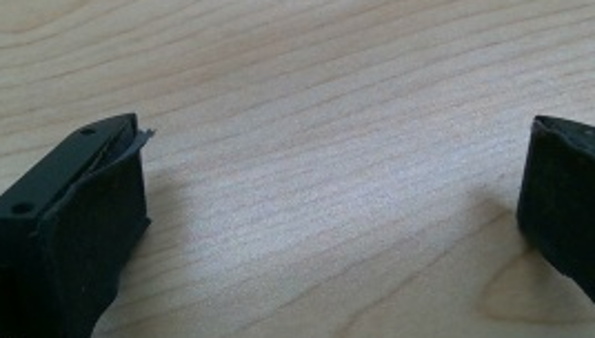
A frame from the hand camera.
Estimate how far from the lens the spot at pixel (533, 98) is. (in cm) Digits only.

11.6

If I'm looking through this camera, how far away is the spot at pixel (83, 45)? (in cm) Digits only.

12.0

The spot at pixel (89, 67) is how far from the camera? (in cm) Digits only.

11.8

